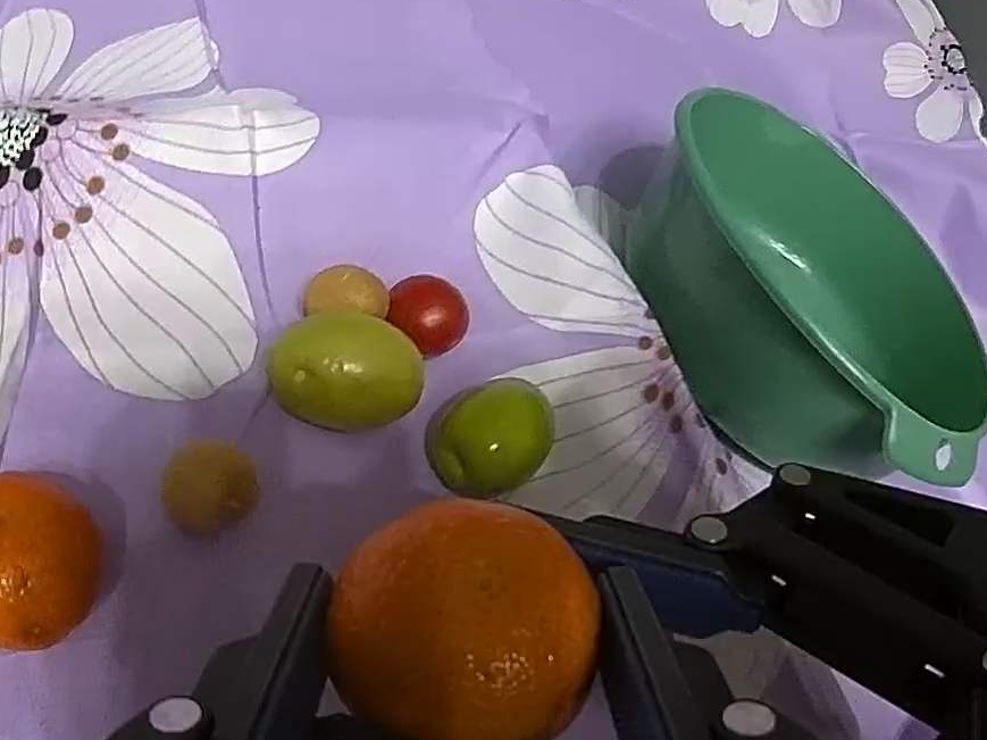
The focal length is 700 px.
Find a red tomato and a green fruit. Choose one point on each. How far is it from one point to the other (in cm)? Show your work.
Red tomato: pixel (426, 309), depth ≈ 23.1 cm
Green fruit: pixel (344, 371), depth ≈ 19.7 cm
Gap in the image plane ≈ 3.1 cm
Depth gap = 23.1 − 19.7 = 3.4 cm
Distance = √(gap in the image plane² + depth gap²) = √(3.1² + 3.4²) = 4.6 cm
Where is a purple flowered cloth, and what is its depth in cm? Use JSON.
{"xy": [22, 17], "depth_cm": 24.4}
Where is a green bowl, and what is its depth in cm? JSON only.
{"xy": [817, 330], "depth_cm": 21.1}
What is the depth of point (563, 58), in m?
0.40
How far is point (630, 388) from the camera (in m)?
0.25
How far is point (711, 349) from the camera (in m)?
0.25
